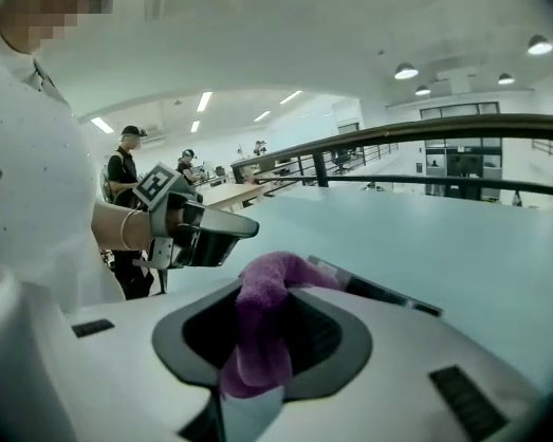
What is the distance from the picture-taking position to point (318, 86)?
2.612m

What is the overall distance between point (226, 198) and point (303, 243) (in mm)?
1010

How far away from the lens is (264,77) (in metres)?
1.999

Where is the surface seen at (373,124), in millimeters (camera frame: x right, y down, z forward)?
(3324, -3087, 4309)

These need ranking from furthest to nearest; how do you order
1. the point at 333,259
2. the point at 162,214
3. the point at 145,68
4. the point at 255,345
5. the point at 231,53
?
the point at 231,53
the point at 145,68
the point at 333,259
the point at 162,214
the point at 255,345

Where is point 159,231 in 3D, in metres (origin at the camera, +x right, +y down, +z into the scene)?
(-0.158, 0.018, 0.186)

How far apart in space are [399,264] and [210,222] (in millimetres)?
342

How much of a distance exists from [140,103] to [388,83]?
651.5cm

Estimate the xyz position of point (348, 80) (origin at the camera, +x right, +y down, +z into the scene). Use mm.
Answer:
(1870, -3351, 2875)

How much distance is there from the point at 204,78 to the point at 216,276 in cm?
253.3

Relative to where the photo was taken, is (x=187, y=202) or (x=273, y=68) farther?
(x=273, y=68)

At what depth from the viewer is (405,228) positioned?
355 millimetres

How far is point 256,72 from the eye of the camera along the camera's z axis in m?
1.879

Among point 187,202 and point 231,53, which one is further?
point 231,53

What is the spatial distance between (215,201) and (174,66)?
2000 mm

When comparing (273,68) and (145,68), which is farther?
(273,68)

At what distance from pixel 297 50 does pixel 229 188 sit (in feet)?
9.393

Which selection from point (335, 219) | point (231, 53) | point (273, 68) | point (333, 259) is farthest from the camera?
point (273, 68)

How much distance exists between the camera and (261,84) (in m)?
2.037

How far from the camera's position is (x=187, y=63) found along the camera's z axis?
131.4 cm

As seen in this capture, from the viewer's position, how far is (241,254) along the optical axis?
0.443 meters

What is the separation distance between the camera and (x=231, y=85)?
180.0 centimetres

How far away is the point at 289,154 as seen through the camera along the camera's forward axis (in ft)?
3.712
